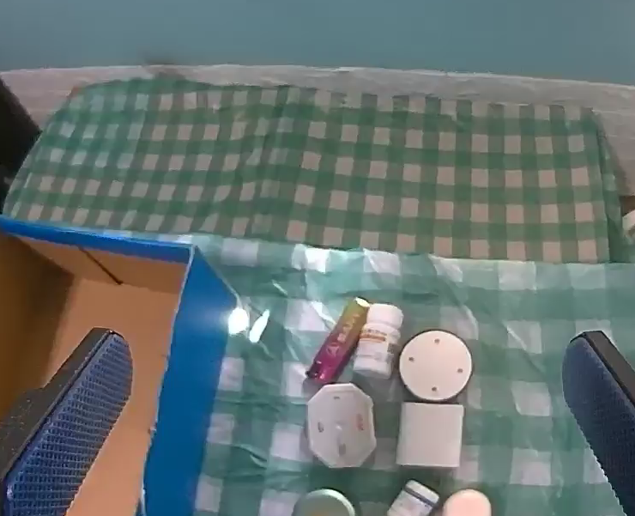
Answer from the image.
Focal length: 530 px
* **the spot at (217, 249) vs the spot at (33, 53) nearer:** the spot at (217, 249)
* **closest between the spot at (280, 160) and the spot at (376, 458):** the spot at (376, 458)
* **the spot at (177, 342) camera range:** 35 centimetres
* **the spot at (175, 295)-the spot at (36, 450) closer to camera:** the spot at (36, 450)
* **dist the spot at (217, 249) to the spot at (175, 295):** 6 centimetres
